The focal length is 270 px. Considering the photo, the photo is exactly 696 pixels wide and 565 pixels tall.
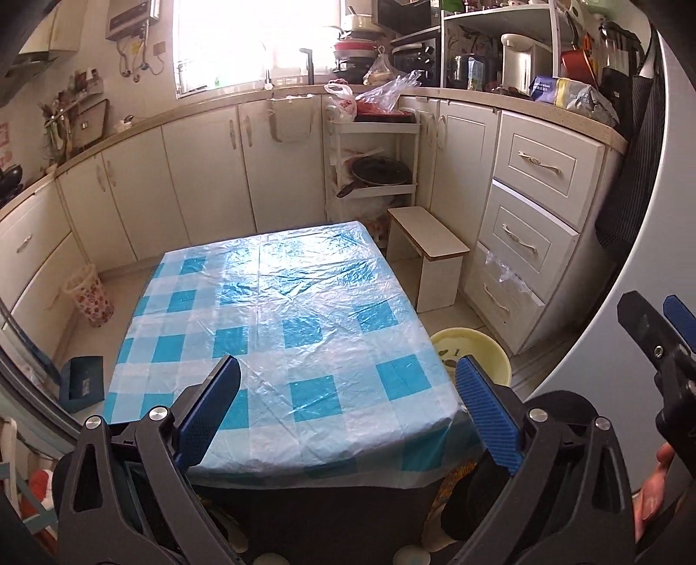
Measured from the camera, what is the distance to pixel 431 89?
0.793m

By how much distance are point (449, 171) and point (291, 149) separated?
0.683m

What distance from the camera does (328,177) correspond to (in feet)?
3.919

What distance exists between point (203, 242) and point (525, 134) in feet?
4.665

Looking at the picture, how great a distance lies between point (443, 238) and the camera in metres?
0.900

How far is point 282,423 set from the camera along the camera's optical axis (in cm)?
26.8

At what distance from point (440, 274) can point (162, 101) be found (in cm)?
182.9

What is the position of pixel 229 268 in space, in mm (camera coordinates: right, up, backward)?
(-233, 27, -500)

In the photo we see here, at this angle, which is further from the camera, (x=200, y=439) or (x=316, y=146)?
(x=316, y=146)

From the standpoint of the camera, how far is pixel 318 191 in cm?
124.5

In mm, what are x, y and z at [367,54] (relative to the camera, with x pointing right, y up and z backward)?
(107, 1180, -1012)

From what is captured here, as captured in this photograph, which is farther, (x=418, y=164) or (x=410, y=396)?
(x=418, y=164)

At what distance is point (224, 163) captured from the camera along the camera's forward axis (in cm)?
103.3

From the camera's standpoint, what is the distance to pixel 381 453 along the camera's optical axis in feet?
0.799

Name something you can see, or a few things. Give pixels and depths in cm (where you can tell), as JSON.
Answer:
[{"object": "shelf trolley", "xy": [374, 130], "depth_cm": 89.7}, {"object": "low table", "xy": [282, 304], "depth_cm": 42.4}, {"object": "floral basket", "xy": [88, 295]}, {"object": "blue box", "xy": [82, 378]}, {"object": "white stool", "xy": [428, 243], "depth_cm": 87.4}, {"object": "yellow bin", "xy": [478, 347], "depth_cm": 57.7}]

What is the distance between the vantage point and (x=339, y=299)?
1.406ft

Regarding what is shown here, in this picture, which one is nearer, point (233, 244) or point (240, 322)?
point (240, 322)

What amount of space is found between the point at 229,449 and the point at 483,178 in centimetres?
89.1
